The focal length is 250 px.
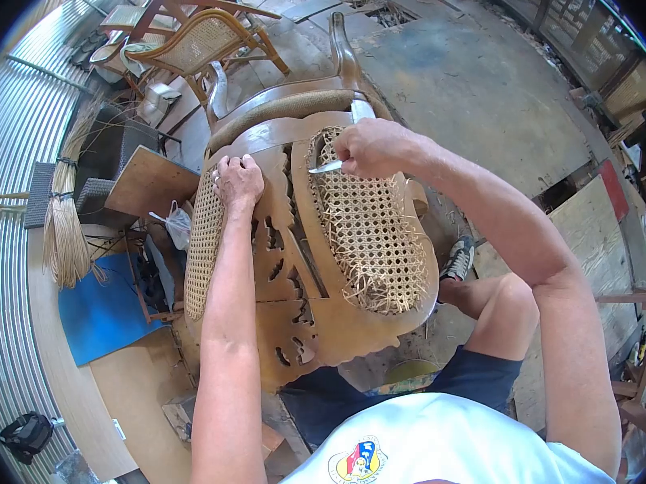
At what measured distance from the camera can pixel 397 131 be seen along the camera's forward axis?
262mm

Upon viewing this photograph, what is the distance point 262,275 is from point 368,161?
266 millimetres

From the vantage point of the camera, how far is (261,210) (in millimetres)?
451

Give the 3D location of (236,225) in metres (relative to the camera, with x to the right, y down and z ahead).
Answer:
(-0.137, -0.027, 0.377)

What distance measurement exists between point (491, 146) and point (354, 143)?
2.961 ft

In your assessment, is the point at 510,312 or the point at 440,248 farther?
the point at 440,248

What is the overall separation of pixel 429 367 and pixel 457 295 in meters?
0.312

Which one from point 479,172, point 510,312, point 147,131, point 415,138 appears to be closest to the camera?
point 479,172

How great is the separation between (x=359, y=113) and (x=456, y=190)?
0.352 metres

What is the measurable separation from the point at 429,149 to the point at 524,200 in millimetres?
120

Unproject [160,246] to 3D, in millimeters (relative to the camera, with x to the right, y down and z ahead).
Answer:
(-896, 14, 1161)

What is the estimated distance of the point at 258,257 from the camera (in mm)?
436

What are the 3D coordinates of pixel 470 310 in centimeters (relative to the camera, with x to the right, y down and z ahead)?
(35.4, 16.1, 50.6)

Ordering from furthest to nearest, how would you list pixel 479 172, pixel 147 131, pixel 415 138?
pixel 147 131, pixel 415 138, pixel 479 172

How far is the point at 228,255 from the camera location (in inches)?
13.46

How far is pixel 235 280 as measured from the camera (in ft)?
1.052

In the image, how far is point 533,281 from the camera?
206 millimetres

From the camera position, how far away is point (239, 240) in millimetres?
366

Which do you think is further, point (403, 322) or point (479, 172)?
point (403, 322)

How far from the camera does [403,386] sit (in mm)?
523

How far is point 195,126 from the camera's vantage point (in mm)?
1265

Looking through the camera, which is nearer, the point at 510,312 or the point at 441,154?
the point at 441,154

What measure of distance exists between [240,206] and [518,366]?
0.617 meters
